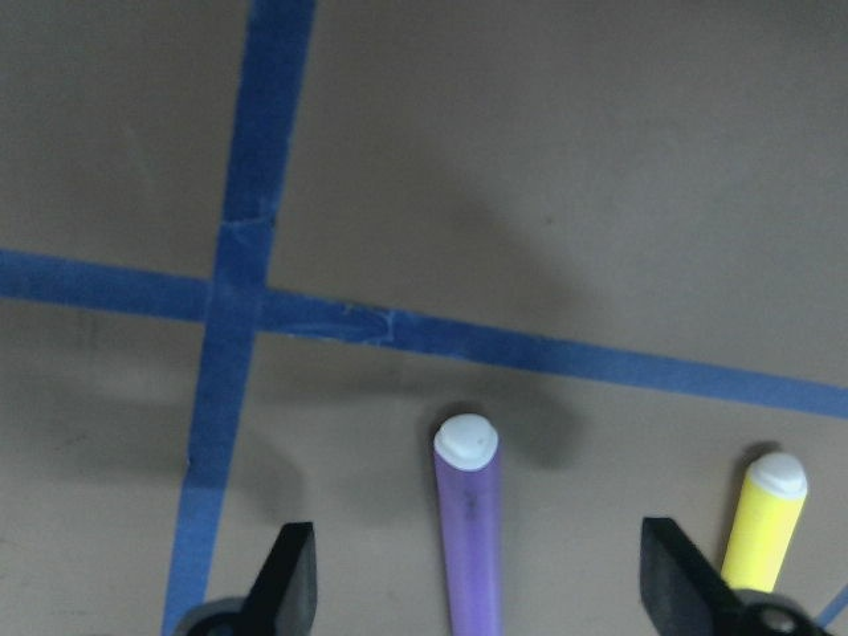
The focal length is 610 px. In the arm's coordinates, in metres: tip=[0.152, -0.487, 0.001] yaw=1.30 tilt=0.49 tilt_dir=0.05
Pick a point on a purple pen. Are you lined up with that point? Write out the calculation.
Purple pen: at (472, 530)
Going straight down, the gripper lands at: (467, 514)
Offset right in the image ≈ 0.002 m
Offset up in the image ≈ -0.007 m
Image right, in the arm's axes = (cos(yaw), sin(yaw)) = (cos(1.30), sin(1.30)) = (0.267, 0.964)
Image up, in the arm's axes = (-sin(yaw), cos(yaw)) = (-0.964, 0.267)
Move = offset right × image right + offset up × image up = 0.002 × (0.267, 0.964) + (-0.007) × (-0.964, 0.267) = (0.007, 0.000) m
New position = tip + move = (0.152, -0.487) + (0.007, 0.000) = (0.159, -0.487) m
Length of the move = √(0.007² + 0.000²) = 0.007 m
Lined up (within 0.02 m)? 0.007 < 0.02, so yes
